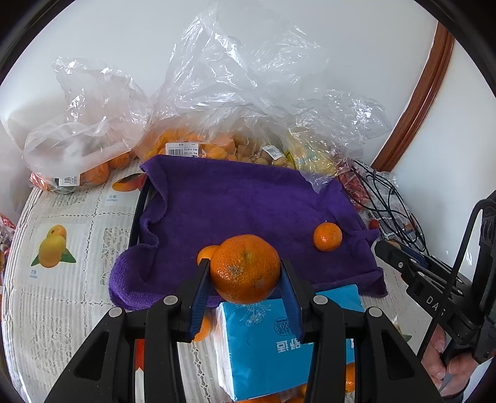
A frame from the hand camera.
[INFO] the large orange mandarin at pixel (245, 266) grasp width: 0.039 m
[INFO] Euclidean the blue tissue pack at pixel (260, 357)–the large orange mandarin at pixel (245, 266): 0.082 m
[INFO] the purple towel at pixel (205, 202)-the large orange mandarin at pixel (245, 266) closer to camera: The large orange mandarin
